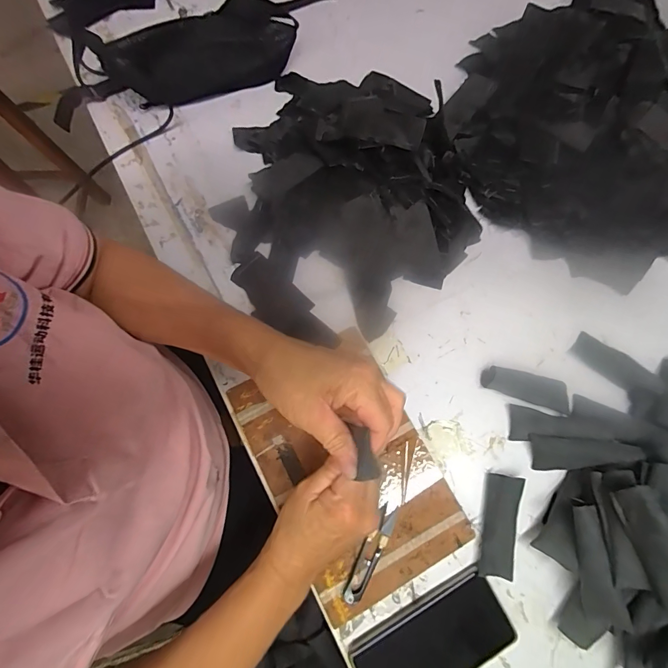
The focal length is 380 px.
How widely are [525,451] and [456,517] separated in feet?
0.385

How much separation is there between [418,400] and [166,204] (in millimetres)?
442

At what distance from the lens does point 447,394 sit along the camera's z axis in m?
0.468

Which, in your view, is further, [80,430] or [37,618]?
[80,430]

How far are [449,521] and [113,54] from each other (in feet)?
2.376

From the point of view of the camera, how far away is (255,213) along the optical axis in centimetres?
52.3

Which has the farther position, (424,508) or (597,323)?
(597,323)

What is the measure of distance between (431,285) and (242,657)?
431 mm

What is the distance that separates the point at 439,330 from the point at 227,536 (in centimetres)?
38.1

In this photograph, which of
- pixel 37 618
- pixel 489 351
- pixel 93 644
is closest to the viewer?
pixel 37 618

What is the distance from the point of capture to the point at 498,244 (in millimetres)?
544

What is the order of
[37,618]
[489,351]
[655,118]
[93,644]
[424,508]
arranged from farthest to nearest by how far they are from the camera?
[655,118] > [489,351] > [424,508] > [93,644] > [37,618]

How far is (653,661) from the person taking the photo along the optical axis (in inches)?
13.77

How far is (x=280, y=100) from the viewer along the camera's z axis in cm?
62.5

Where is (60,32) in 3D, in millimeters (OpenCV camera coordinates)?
(-458, -505, 633)

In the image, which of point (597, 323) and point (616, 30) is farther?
point (616, 30)

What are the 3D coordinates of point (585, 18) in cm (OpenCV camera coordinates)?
(37.7, -47.2, 56.6)

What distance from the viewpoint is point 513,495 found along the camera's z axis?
41.4cm

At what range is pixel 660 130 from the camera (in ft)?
1.748

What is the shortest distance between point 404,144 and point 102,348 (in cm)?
42.7

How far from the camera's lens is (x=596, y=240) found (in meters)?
0.521

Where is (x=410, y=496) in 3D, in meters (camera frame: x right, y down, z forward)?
(0.085, 0.179, 0.416)

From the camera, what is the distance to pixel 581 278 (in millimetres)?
521
